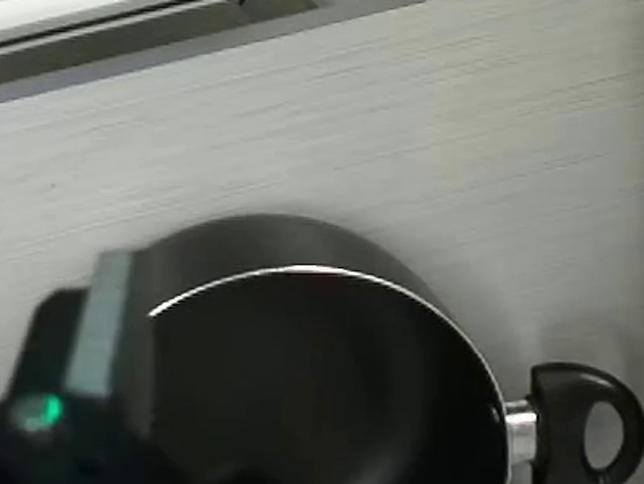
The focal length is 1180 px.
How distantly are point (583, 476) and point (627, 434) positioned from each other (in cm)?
3.2

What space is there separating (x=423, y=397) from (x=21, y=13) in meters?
0.498

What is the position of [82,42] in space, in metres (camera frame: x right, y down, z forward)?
(-0.184, -0.153, 0.884)

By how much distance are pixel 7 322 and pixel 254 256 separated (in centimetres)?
16.0

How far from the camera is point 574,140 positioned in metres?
0.689

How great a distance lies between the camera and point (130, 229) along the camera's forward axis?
0.648 m

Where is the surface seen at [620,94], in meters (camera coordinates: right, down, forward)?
(0.171, -0.086, 0.686)

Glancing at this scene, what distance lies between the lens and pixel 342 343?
67.6 centimetres

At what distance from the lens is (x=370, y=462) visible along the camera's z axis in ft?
2.329

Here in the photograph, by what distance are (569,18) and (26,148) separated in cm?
30.8

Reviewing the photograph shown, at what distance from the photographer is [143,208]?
64.5 cm

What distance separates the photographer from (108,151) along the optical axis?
63.0 cm

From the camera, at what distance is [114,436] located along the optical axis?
115mm

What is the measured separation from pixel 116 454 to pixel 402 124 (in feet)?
1.843

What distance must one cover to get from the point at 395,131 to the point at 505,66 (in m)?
0.071

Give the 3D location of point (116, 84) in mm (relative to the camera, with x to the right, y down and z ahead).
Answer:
(-110, -84, 619)

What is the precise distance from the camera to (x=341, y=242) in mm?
620

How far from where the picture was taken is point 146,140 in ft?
2.077
